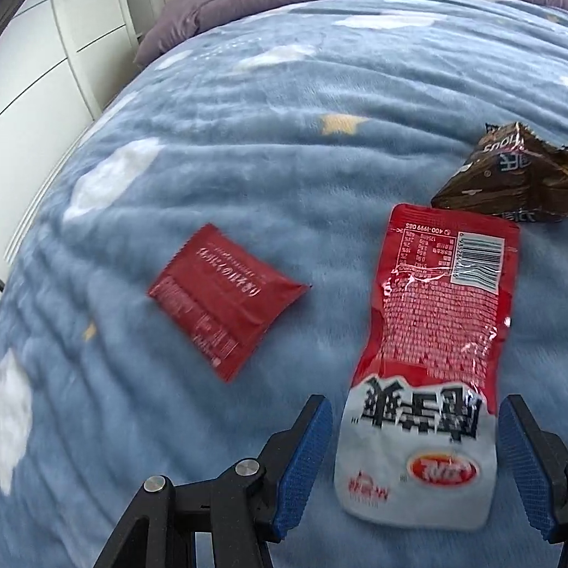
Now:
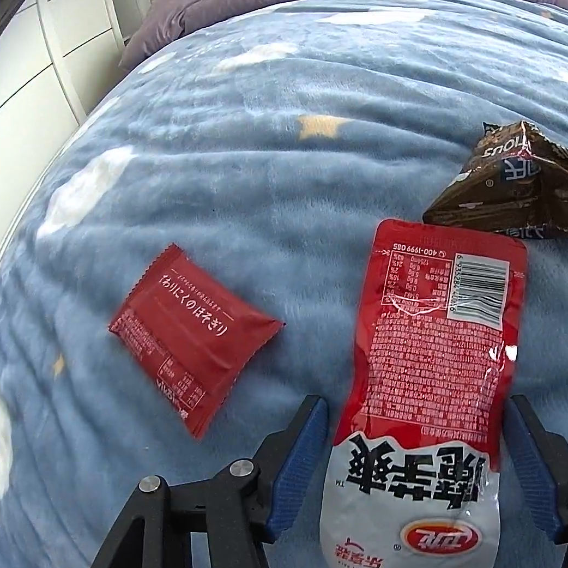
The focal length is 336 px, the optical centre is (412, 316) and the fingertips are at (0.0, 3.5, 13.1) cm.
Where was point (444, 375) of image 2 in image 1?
[447, 327]
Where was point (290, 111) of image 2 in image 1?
[312, 110]
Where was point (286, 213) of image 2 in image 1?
[312, 198]
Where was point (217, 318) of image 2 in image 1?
[251, 282]
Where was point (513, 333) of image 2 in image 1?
[507, 297]
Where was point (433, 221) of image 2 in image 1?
[440, 205]
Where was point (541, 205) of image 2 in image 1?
[532, 193]
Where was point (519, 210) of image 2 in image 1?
[513, 196]
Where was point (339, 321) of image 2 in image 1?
[358, 285]
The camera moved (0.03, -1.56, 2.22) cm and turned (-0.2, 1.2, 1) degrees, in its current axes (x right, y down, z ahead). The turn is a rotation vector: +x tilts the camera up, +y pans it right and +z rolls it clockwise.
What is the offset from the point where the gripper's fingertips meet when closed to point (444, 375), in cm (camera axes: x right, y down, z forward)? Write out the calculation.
Match in image 1: (447, 327)
Lens distortion: small
Without the rotation = (447, 327) rotated by (0.2, -1.2, -1) degrees = (440, 325)
Parallax in y = 325 - 375 = -50 px
Pixels from centre = 325 - 316 = 9 px
Depth = (focal length · move down - pixels from centre · move ahead) / parallax = (336 · (-1.56) - 9 · 2.22) / (-50) = (-524.16 - 19.98) / (-50) = -544.14 / (-50) = 10.9 cm
Right of the camera = (x - centre x) · depth / focal length = (444 - 412) · 10.9 / 336 = 1.0 cm
Down from the camera = (y - centre y) · depth / focal length = (375 - 316) · 10.9 / 336 = 1.9 cm
Offset = (right, down, depth) - fingertips = (1.0, 1.9, 10.9) - (0.0, 3.5, 13.1) = (1.0, -1.6, -2.2) cm
If I closed now, would that point be between the fingertips? no
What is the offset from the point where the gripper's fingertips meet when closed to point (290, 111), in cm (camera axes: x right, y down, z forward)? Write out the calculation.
Match in image 1: (312, 110)
Lens distortion: too large to triangulate
Depth by eye ≈ 19.2 cm
Right of the camera ≈ -8.5 cm
Down from the camera ≈ -14.3 cm
Offset = (right, down, depth) - fingertips = (-8.5, -14.3, 19.2) - (0.0, 3.5, 13.1) = (-8.5, -17.8, 6.1) cm
If I closed now, would that point be between the fingertips? no
